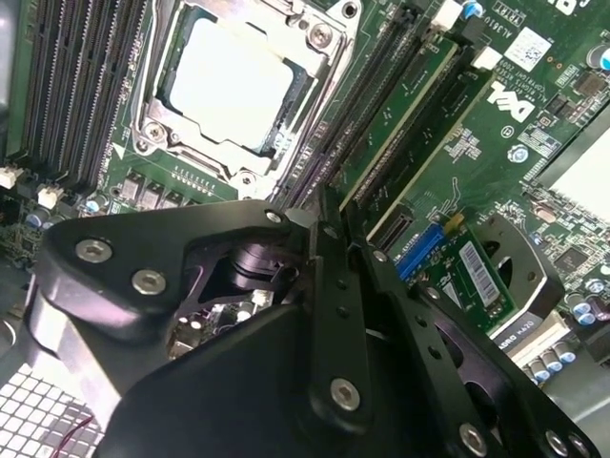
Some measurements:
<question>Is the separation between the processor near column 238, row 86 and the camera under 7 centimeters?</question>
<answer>no</answer>
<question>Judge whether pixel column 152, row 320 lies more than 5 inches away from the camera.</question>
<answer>no</answer>
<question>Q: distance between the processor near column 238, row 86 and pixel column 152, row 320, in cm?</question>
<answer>11.3 centimeters</answer>
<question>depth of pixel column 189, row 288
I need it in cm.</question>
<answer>9.5 centimeters</answer>
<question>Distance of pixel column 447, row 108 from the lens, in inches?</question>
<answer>5.5 inches</answer>
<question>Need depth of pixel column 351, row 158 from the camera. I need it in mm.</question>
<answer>167 millimeters</answer>
